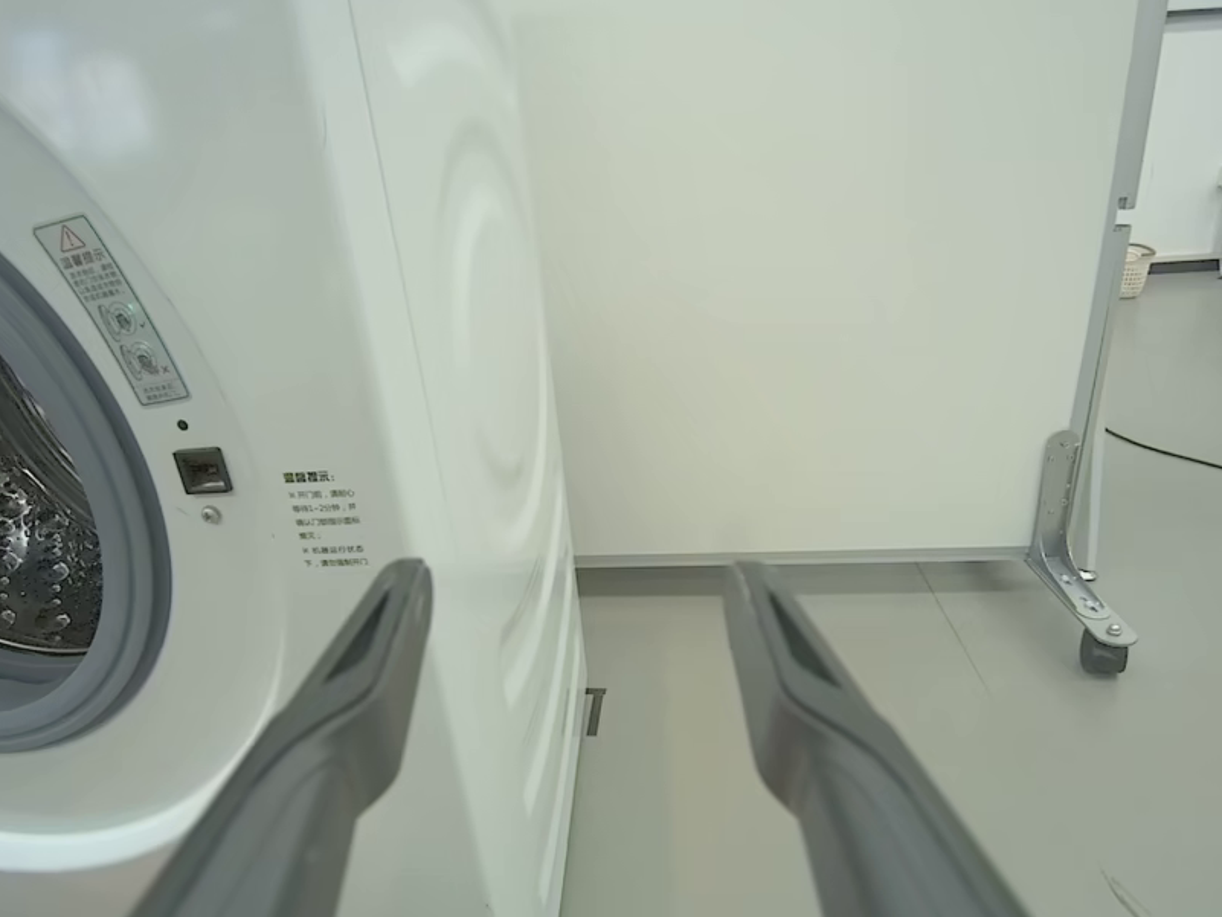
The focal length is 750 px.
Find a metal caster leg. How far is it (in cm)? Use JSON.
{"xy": [1106, 641], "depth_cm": 81.1}
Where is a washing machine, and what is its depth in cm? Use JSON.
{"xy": [63, 351], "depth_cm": 32.3}
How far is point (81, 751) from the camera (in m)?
0.44
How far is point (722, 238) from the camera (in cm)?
83.3
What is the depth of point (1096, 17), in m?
0.69
